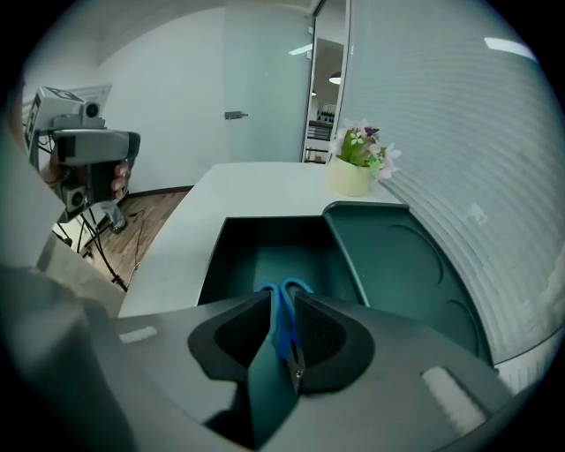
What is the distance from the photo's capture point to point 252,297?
0.097 meters

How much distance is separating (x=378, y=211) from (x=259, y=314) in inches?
7.22

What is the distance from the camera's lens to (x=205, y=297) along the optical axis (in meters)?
0.096

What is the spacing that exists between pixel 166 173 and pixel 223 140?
3.003 ft

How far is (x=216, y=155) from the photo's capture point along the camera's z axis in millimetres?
1387

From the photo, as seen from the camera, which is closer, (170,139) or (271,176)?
(271,176)

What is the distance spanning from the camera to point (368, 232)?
13.5cm

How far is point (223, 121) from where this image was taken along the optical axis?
1.153 metres

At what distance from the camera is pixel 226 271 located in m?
0.147

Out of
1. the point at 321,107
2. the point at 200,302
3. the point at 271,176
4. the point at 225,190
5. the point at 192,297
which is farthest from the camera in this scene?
the point at 321,107

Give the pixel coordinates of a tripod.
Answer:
[83, 151]

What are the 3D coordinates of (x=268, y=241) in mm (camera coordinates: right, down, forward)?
(-19, 22, 184)

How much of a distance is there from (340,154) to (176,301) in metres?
0.441

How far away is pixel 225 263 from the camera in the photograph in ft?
0.479

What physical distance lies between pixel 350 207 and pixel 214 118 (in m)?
1.690

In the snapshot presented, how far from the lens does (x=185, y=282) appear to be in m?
0.148

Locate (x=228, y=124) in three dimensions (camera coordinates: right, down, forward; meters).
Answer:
(-0.594, -1.099, 1.192)

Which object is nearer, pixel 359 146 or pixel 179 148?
pixel 359 146
